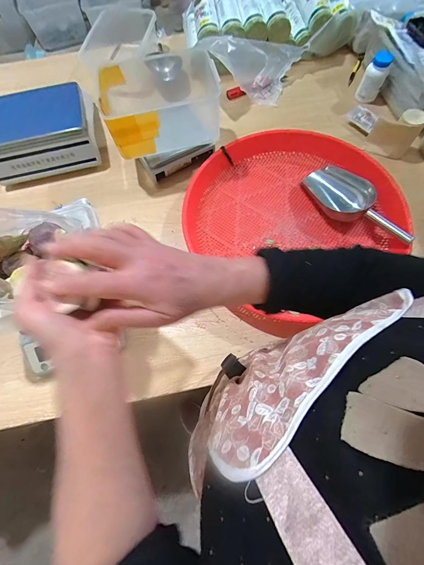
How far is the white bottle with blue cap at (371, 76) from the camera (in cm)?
77.7
